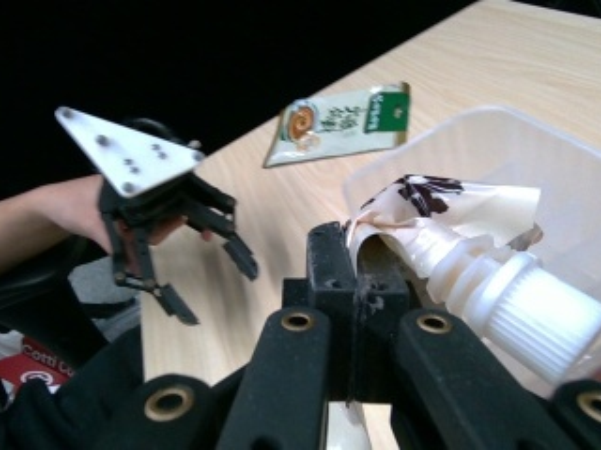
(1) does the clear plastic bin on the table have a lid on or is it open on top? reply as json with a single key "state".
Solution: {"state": "open"}
(2) What distance is the pouch at [459, 201] from the camera at (m)? Just the number.
Solution: 0.104
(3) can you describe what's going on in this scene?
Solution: a black gripper in the foreground is holding a cream-coloured package with dark markings and a white ribbed cap, over or next to a clear plastic bin on a light wood table. a green and pale packet lies flat on the table further back. on the left, someone's arm reaches in with another black gripper device that has a white triangular plate on top.
(4) Estimate the distance that separates the pouch at [459, 201] and the spot at pixel [32, 242]. In m, please. Just the number.
Solution: 0.436
(5) Depth ordering question: the spot at pixel [327, 60] in front of the spot at pixel [404, 224] relative to the camera? Write 1 for yes and 0 for no.
Solution: 0
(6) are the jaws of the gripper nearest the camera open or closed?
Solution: closed, pinching a wrapper
(7) More than 0.041 meters between the camera and the spot at pixel [320, 323]? Write 1 for yes and 0 for no.
Solution: 1
